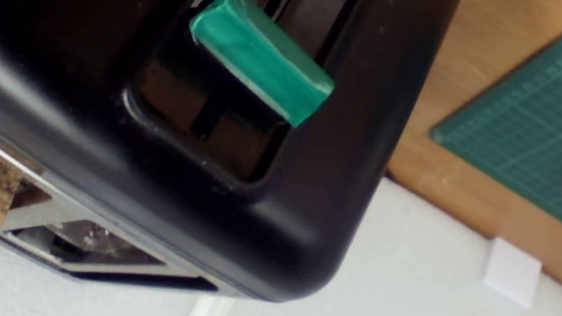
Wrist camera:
> For pixel 198,241 and pixel 458,165, which is farther from the camera?
pixel 458,165
> What is the direct line distance between pixel 458,165 and pixel 554,206 (centimetres)? Just the number.
12.2
> Tell me the distance from the viewpoint to pixel 390,306. Answer in centimetres. Just the number.
73.5
> which one closer to camera, pixel 67,315 or pixel 53,98?
pixel 53,98
